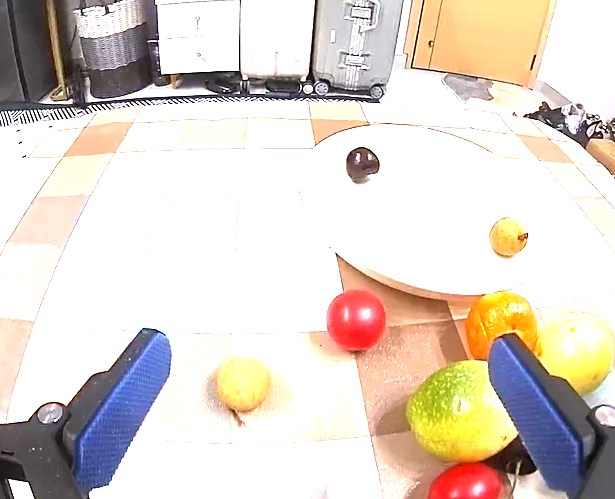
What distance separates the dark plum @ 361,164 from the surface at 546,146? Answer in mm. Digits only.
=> 285
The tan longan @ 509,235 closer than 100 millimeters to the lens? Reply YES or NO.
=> NO
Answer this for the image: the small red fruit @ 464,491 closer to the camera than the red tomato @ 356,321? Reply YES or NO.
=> YES
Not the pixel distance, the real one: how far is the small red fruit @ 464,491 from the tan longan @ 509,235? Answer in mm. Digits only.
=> 177
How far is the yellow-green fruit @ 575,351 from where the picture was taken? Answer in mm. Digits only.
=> 150
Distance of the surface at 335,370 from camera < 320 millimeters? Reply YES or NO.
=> YES
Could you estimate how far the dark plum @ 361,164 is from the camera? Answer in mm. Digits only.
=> 296
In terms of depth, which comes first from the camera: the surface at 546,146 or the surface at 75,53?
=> surface at 546,146
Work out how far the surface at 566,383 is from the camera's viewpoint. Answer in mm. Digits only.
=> 74
